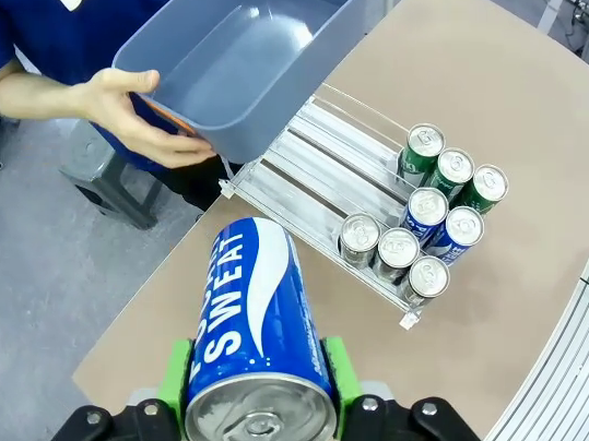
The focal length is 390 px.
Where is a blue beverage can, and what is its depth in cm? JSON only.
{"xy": [260, 409], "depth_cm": 11.2}
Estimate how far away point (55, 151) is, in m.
1.899
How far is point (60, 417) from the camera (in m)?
1.480
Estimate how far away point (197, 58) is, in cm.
48.3
